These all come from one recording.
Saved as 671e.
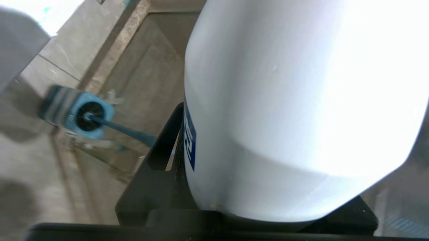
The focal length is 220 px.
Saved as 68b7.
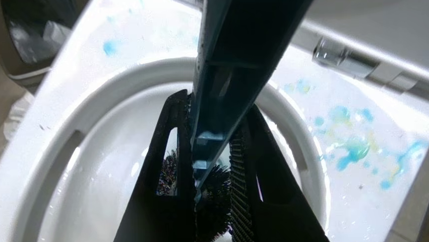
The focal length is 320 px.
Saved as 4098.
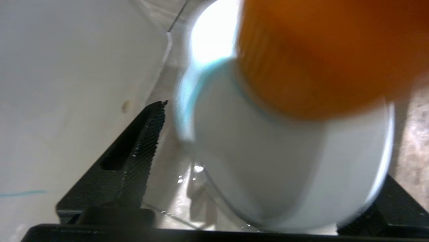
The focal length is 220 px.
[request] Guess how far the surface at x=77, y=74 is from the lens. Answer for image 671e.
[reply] 65.7 cm
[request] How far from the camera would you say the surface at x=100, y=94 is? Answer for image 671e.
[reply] 67.8 cm
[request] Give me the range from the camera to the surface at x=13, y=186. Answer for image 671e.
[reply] 57.4 cm
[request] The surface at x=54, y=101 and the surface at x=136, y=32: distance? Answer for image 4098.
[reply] 12.1 cm
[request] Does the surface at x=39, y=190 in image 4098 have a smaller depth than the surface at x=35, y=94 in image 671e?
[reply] yes
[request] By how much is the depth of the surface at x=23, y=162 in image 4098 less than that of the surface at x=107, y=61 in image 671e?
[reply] 51.4 cm
